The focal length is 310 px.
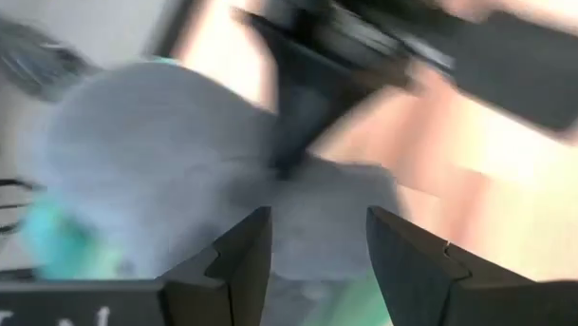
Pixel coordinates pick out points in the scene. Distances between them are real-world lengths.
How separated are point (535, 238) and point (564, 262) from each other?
2.0cm

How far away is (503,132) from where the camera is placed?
22.5 centimetres

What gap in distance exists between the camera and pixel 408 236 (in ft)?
0.253

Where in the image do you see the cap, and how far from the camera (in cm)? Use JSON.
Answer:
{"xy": [158, 157], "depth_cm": 18.4}

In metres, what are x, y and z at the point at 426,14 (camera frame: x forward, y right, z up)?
(0.101, 0.046, 0.049)

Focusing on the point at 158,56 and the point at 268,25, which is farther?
the point at 158,56

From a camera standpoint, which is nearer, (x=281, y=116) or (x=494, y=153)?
(x=281, y=116)

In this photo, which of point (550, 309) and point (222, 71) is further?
point (222, 71)

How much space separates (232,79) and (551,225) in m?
0.290

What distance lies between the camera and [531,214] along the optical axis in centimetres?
20.6

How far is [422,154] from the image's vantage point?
23.8 centimetres

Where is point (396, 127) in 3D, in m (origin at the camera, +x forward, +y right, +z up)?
(0.251, 0.088, 0.029)

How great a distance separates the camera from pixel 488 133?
0.747ft

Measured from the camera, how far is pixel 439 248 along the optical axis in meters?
0.070

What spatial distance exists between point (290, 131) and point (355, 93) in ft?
0.125

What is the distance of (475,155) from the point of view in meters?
0.226

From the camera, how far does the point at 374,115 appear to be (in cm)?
25.9
